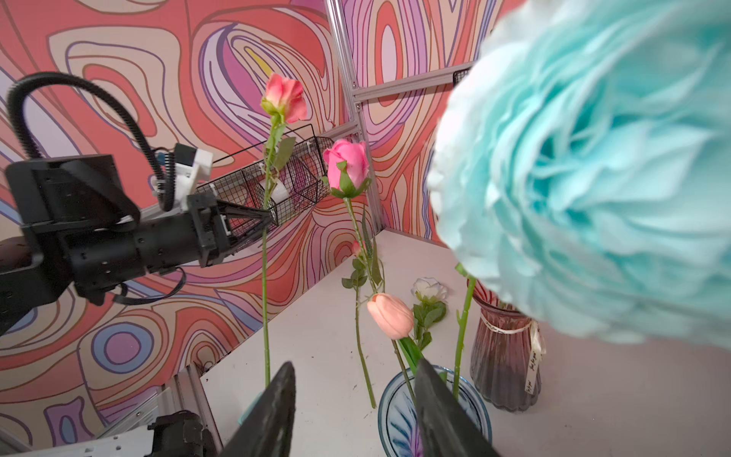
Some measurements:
Is it false or true that the cream ribbon at (537, 340) lies on the side of the vase at (399, 435) opposite the left? Answer in JSON.
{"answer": "true"}

With pixel rows counted downward from the top edge, which has the larger row number, the vase at (399, 435) or the cream ribbon at (537, 340)? Answer in JSON.
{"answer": "the vase"}

When pixel columns are numbered from the left, which object has the smaller column index, the vase at (399, 435) or the cream ribbon at (537, 340)? Answer in JSON.
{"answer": "the vase"}

If I widen the canvas only on the side where the tall stem at (463, 327) lies relative to the gripper, do I extend the right or left edge? Answer in JSON.
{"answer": "right"}

If the image gets a direction arrow showing which way the gripper must move to reach the tall stem at (463, 327), does it point right or left? Answer in JSON.
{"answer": "right"}

